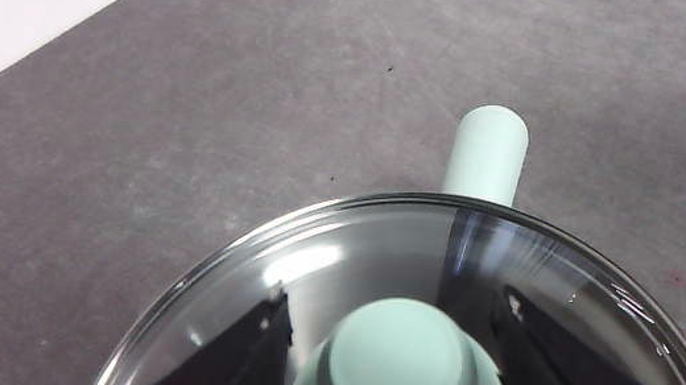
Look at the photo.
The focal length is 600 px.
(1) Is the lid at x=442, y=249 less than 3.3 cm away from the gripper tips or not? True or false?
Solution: false
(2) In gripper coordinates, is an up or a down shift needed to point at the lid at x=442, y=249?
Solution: down
